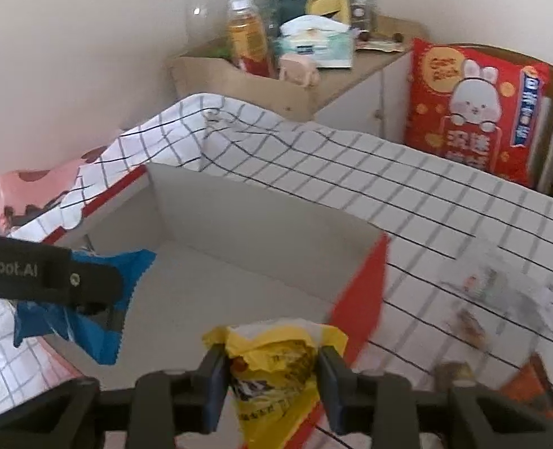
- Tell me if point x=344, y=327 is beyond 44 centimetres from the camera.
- nope
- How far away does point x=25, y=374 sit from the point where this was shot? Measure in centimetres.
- 36.1 centimetres.
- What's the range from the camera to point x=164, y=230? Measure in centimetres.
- Maybe 48.4 centimetres.
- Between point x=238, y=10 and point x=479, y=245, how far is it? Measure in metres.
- It's about 0.570 metres.
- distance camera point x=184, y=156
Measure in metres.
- 0.607 metres from the camera.
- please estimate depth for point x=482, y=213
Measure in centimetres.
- The depth is 46.9 centimetres.
